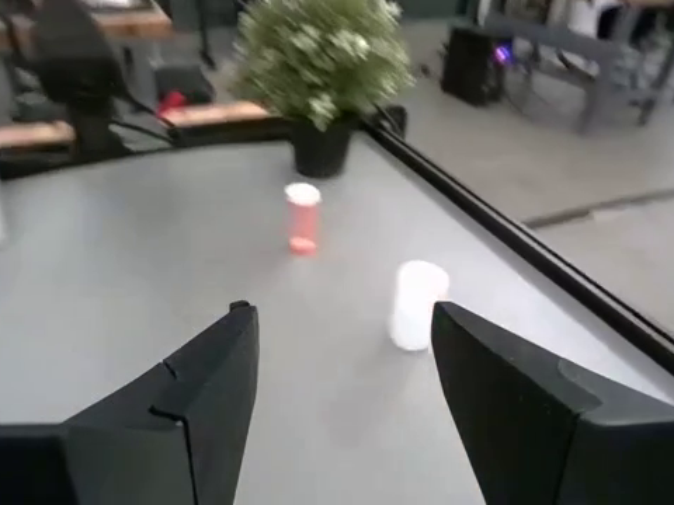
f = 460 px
Q: From this vantage point, how far off is pixel 252,66 (cm)?
A: 45.0 centimetres.
Q: From the camera's viewpoint, is pixel 622,69 closer in than pixel 282,284?
A: No.
Q: Which has the larger distance to the camera, pixel 556,62 or pixel 586,403?
A: Pixel 556,62.
